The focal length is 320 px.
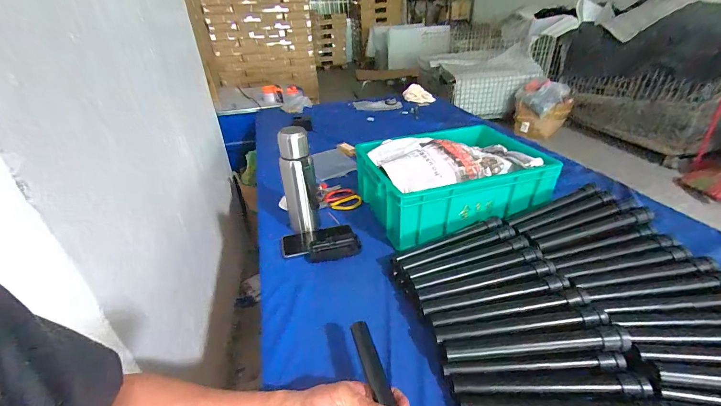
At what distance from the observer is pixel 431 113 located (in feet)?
4.920

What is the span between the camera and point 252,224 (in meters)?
1.588

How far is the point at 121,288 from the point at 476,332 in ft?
2.205

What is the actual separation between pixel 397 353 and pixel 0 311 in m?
0.425

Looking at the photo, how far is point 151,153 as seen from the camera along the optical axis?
2.555 feet

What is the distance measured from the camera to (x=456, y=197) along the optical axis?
655 millimetres

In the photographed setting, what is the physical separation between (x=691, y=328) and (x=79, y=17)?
44.04 inches

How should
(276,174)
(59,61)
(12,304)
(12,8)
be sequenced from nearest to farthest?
(12,304) → (12,8) → (59,61) → (276,174)

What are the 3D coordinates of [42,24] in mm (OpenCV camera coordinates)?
(-546, -306, 550)

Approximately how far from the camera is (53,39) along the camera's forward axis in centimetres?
56.4

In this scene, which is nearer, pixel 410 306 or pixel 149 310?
pixel 410 306

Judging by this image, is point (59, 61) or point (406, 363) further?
point (59, 61)

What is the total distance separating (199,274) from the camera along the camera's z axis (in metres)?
1.062

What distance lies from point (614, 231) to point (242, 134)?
163.3cm

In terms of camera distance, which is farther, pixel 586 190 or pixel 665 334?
pixel 586 190

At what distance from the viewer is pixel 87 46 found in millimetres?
623

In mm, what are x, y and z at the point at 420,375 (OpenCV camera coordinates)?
(84, 242, 450)

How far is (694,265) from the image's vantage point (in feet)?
1.791

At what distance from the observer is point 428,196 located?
2.069 ft

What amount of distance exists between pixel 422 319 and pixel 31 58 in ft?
2.619

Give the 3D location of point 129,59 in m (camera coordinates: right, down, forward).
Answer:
(-0.539, -0.334, 0.747)

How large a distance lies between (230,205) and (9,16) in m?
1.082

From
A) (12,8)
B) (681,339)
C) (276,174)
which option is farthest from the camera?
(276,174)
